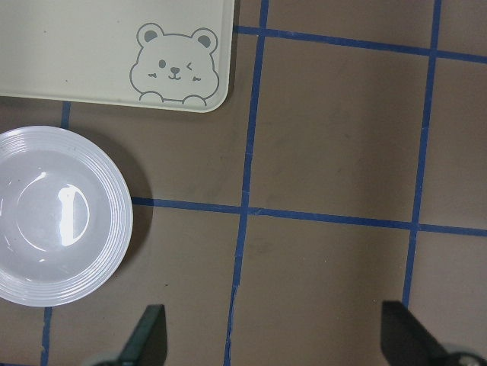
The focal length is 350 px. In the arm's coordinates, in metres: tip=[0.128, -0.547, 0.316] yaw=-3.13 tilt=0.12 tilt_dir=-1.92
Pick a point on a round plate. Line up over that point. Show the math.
Round plate: pixel (66, 217)
Where the gripper would land: (244, 231)
Gap right in the picture ≈ -0.235 m
Gap up in the picture ≈ 0.023 m
Picture right, in the arm's axes = (cos(yaw), sin(yaw)) = (cos(-3.13), sin(-3.13)) = (-1.000, -0.012)
Picture up, in the arm's axes = (-sin(yaw), cos(yaw)) = (0.012, -1.000)
Move = gap right × picture right + gap up × picture up = -0.235 × (-1.000, -0.012) + 0.023 × (0.012, -1.000) = (0.235, -0.020) m
Goal = tip + move = (0.128, -0.547) + (0.235, -0.020) = (0.363, -0.567) m
Length of the move = √(0.235² + (-0.020)²) = 0.236 m
Already lined up (within 0.02 m)? 0.236 ≥ 0.02, so no
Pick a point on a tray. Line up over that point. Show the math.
Tray: pixel (151, 53)
Where the gripper would land: (244, 231)
Gap right in the picture ≈ -0.122 m
Gap up in the picture ≈ 0.237 m
Picture right, in the arm's axes = (cos(yaw), sin(yaw)) = (cos(-3.13), sin(-3.13)) = (-1.000, -0.012)
Picture up, in the arm's axes = (-sin(yaw), cos(yaw)) = (0.012, -1.000)
Move = gap right × picture right + gap up × picture up = -0.122 × (-1.000, -0.012) + 0.237 × (0.012, -1.000) = (0.125, -0.236) m
Goal = tip + move = (0.128, -0.547) + (0.125, -0.236) = (0.253, -0.783) m
Length of the move = √(0.125² + (-0.236)²) = 0.267 m
Already lined up (within 0.02 m)? 0.267 ≥ 0.02, so no
